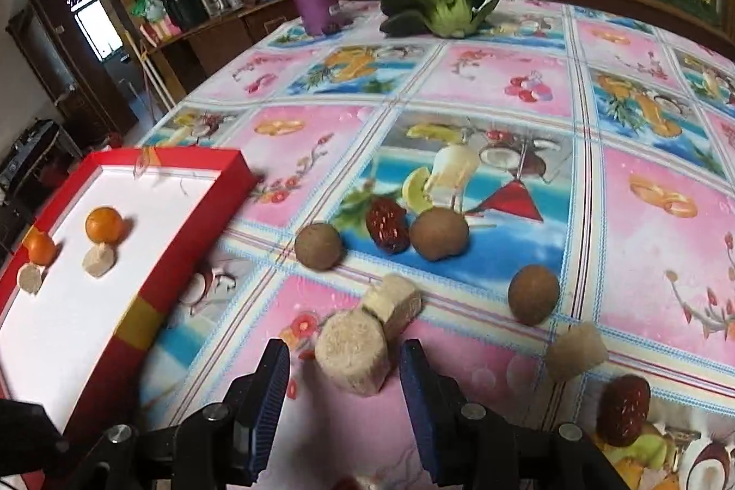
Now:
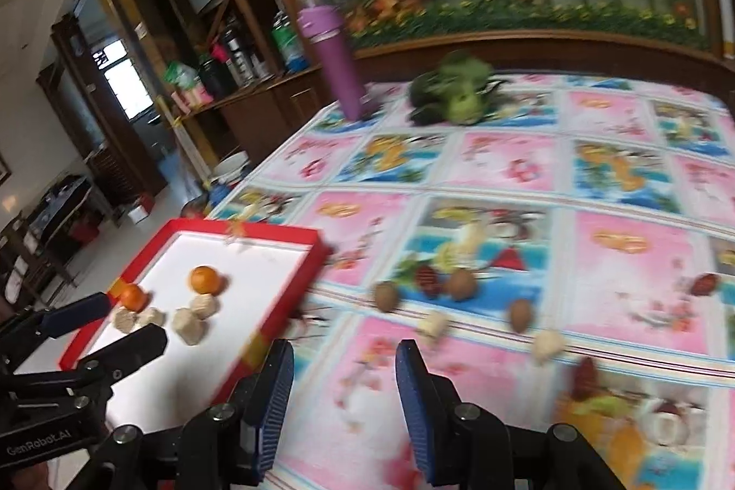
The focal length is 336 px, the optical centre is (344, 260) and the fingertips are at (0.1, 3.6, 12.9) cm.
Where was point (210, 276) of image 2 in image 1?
[108, 220]
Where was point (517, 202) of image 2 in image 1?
[522, 124]
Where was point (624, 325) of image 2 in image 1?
[672, 323]
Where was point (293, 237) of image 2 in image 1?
[211, 161]
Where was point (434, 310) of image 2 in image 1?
[393, 271]
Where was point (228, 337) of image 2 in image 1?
[114, 300]
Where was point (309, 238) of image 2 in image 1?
[227, 161]
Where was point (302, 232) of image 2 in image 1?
[219, 154]
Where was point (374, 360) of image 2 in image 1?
[295, 345]
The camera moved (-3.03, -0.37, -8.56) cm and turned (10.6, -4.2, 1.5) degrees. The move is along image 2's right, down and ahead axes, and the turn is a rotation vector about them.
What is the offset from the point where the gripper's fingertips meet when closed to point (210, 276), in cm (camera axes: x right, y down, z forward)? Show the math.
In image 1: (108, 220)
Lens distortion: too large to triangulate
Depth by eye ≈ 30.2 cm
Right of the camera ≈ -12.7 cm
Down from the camera ≈ 1.5 cm
Offset = (right, down, depth) - fingertips = (-12.7, 1.5, 30.2) - (0.1, 3.6, 12.9) = (-12.8, -2.1, 17.3) cm
Is that point where the fingertips would close? no
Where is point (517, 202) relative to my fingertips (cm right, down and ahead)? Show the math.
In image 1: (522, 124)
Lens distortion: large, but it mostly cancels out here
Without the rotation = (522, 124) rotated by (-10.6, 4.2, -1.5) degrees = (541, 183)
Disparity in x = 541 - 517 = 24 px
Pixels from centre = 541 - 344 = 197 px
Depth = (focal length · move right - pixels from centre · move ahead) / disparity = (336 · (-3.03) - 197 · (-8.56)) / 24 = (-1018.08 - (-1686.32)) / 24 = 668.24 / 24 = 27.8 cm
Right of the camera ≈ 16.0 cm
Down from the camera ≈ -5.4 cm
Offset = (right, down, depth) - fingertips = (16.0, -5.4, 27.8) - (0.1, 3.6, 12.9) = (15.9, -9.0, 14.9) cm
Is that point where the fingertips would close? no
